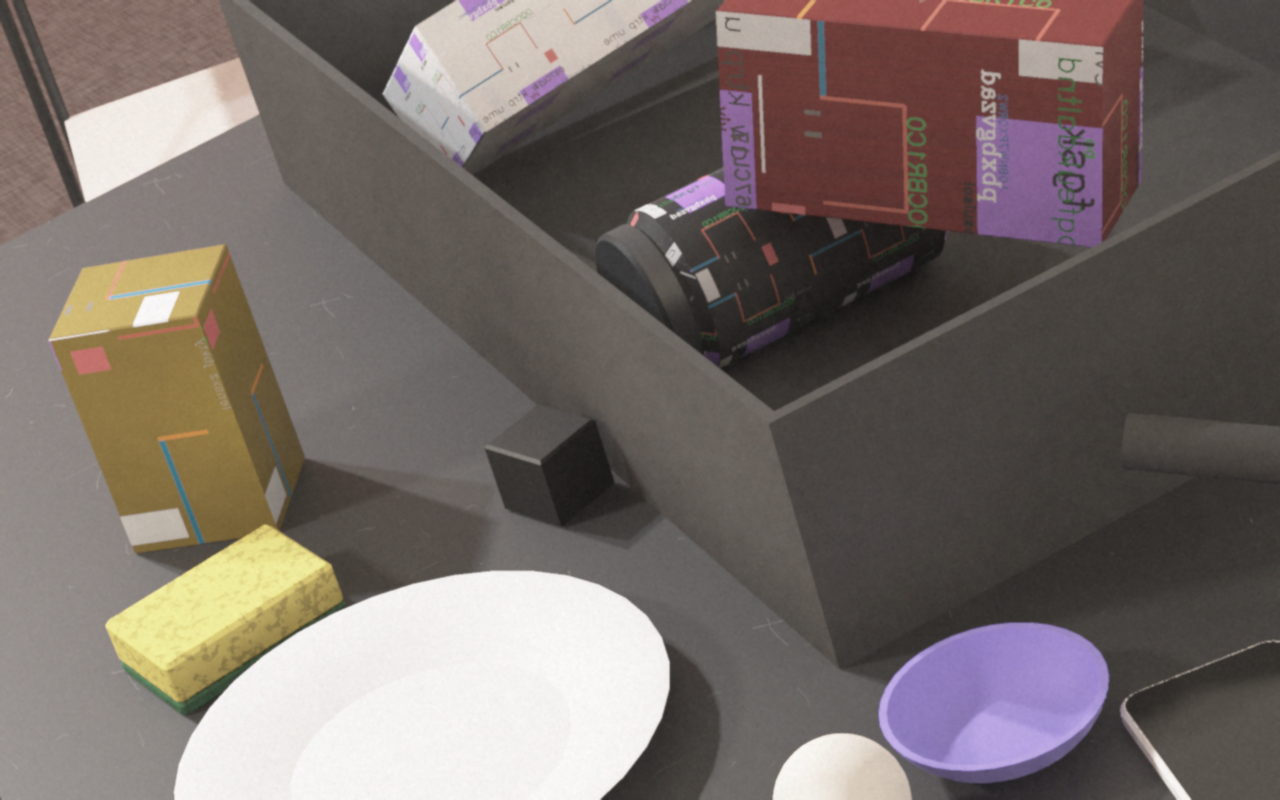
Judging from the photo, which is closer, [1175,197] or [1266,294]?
[1266,294]

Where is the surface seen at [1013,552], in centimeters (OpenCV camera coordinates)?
(15.1, 6.2, 148.0)

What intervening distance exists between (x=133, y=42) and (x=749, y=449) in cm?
255.4

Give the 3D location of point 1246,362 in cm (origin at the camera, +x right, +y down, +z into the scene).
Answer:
(24.8, -1.5, 149.9)

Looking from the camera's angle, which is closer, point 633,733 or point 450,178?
point 633,733

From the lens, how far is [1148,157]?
1.73 meters

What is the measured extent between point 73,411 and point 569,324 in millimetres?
332

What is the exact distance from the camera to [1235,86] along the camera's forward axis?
176.6 centimetres

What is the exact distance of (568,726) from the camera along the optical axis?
1.47 meters

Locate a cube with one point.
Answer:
(549, 465)

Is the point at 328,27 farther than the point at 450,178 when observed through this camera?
Yes

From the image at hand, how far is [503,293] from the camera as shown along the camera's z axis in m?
1.66

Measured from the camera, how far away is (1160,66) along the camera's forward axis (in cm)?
180.2

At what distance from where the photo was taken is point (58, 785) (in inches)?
60.46

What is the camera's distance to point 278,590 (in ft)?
5.14

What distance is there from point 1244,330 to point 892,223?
0.564 ft

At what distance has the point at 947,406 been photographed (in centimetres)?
143.7

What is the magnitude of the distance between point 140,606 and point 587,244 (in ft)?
1.09

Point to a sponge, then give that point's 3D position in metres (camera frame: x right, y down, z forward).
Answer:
[223, 617], at (-0.177, 0.092, 1.560)
